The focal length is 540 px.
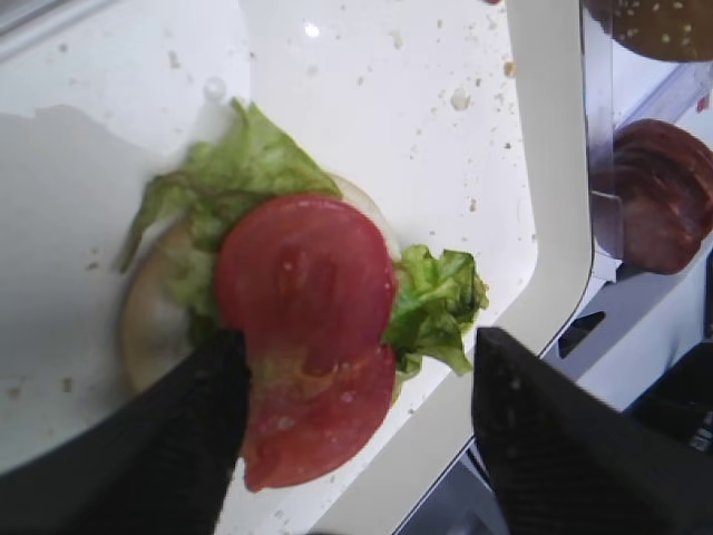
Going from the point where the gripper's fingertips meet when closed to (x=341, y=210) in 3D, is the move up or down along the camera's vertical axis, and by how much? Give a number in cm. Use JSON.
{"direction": "up", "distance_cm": 3.6}

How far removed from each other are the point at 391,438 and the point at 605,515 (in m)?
0.19

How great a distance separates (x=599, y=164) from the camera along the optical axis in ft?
0.77

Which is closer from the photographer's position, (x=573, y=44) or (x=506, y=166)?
(x=573, y=44)

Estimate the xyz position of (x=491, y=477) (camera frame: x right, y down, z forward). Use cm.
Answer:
(2.6, 4.6, 10.8)

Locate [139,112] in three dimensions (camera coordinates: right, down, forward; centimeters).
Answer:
(-5.0, -3.0, 12.7)

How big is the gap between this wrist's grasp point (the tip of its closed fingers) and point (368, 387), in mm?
37

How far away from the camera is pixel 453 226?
0.734 feet

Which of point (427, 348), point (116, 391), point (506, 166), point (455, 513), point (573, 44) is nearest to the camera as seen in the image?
point (116, 391)

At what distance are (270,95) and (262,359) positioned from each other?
0.229 feet

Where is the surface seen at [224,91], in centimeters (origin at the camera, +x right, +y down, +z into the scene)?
(-3.4, -3.8, 13.9)

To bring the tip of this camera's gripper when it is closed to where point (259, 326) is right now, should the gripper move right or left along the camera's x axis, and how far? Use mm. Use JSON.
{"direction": "left", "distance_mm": 25}

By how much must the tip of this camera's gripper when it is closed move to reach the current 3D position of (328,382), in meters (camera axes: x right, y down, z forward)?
(-0.009, 0.010, 0.025)

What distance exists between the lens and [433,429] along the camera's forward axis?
0.802ft

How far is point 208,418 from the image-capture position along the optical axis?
93mm

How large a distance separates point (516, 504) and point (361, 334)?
6.1cm

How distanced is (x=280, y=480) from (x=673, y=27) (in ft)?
0.64

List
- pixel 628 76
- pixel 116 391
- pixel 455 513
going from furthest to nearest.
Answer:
pixel 455 513 → pixel 628 76 → pixel 116 391

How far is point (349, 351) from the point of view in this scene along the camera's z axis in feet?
0.48

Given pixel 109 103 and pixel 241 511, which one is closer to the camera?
pixel 109 103

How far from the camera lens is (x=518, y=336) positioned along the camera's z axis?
0.27m

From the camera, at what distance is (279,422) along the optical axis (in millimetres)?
144

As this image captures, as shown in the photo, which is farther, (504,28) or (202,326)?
(504,28)

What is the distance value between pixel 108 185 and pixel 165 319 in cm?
3.4

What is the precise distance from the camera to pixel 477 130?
0.21 meters

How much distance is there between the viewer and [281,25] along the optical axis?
0.471 ft

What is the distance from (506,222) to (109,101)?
17.8cm
